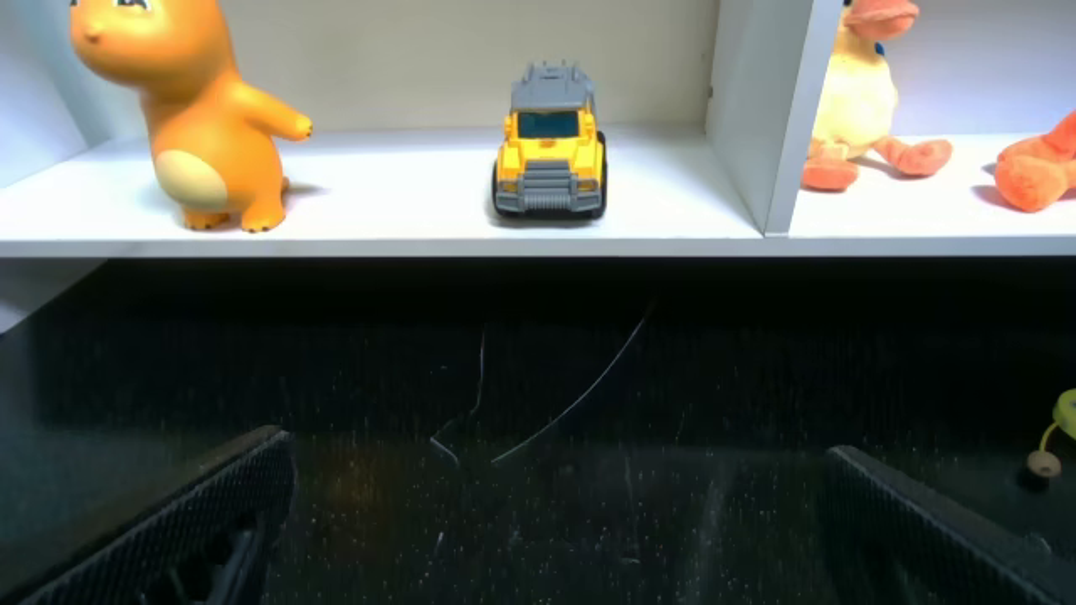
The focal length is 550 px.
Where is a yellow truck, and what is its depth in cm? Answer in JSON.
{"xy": [550, 150], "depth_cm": 27.7}
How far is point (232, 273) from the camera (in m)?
0.468
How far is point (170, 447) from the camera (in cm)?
30.6
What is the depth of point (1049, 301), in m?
0.374
